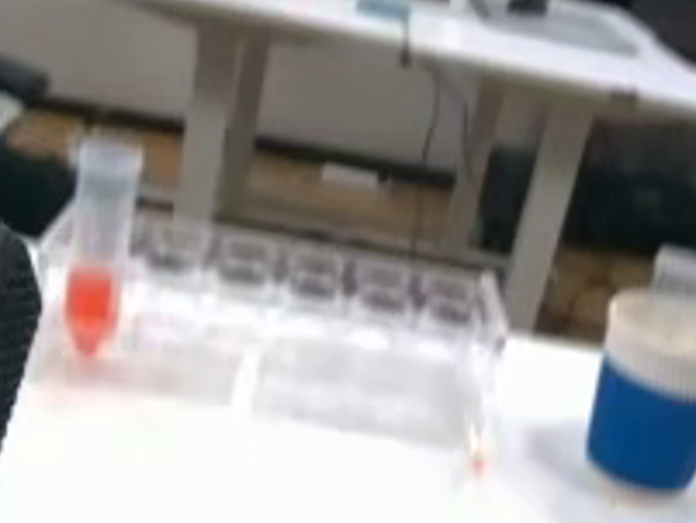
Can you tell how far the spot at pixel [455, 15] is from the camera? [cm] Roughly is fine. Roughly 210 centimetres
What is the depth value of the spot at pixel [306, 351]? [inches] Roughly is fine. Roughly 24 inches
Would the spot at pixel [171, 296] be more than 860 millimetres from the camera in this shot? No
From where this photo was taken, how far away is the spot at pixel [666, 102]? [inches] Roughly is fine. Roughly 70 inches
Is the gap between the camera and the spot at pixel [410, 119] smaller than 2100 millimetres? No
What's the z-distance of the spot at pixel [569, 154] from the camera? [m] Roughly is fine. Roughly 1.91 metres
